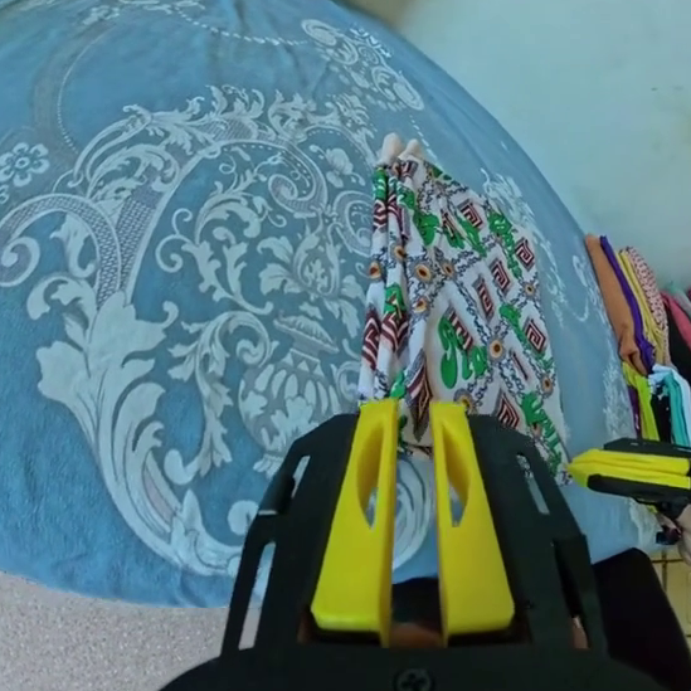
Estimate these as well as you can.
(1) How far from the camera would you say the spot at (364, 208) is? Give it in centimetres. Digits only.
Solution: 39.8
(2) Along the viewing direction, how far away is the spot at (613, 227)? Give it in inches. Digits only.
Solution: 46.6
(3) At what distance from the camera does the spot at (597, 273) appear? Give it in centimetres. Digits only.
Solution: 104.9
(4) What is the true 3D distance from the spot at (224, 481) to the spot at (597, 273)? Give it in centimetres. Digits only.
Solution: 132.7
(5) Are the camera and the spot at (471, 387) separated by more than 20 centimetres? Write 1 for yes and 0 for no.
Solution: 1
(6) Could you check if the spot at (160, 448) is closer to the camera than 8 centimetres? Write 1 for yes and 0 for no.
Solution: 0
